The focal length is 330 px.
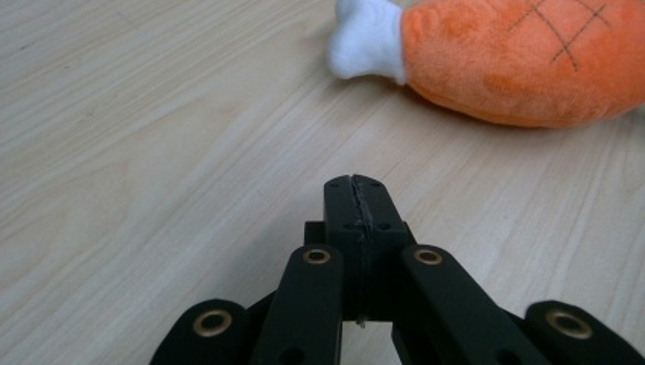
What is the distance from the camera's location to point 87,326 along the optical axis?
117 mm

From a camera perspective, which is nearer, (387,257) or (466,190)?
(387,257)

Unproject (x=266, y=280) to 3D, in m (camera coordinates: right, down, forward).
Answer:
(-0.022, 0.038, 0.129)

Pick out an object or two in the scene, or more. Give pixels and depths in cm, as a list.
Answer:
- toy [519, 57]: 14.1 cm

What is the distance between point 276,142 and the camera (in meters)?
0.16

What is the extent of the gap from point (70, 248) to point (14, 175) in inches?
1.75

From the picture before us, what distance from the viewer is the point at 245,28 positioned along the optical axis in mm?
189

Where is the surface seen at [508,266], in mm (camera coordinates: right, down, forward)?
(79, 36, 140)

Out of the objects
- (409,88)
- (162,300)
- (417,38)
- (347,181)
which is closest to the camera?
(347,181)

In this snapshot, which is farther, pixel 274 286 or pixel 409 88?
pixel 409 88

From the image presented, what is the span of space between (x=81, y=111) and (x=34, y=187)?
0.04 meters

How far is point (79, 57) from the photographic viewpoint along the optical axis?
0.17 metres

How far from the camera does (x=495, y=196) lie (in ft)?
0.51

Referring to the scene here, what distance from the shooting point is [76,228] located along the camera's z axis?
0.432 feet

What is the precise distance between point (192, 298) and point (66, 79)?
0.422 ft

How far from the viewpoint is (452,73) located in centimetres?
14.7

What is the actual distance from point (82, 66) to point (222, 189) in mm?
103

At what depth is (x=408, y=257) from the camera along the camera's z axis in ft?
0.23
